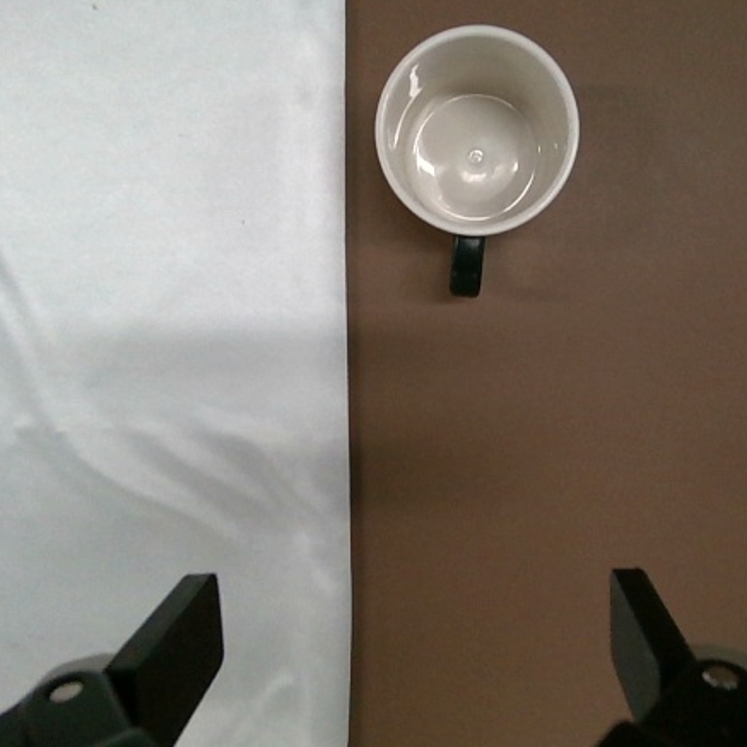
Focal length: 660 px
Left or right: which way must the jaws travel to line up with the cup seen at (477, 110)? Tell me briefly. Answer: I'm going with right.
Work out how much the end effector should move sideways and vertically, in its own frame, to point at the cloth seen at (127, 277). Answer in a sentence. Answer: The gripper should go 7.5 inches to the left and 2.7 inches up.
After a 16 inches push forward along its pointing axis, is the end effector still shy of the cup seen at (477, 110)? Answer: No
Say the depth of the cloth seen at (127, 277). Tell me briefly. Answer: It's 15.8 inches away.
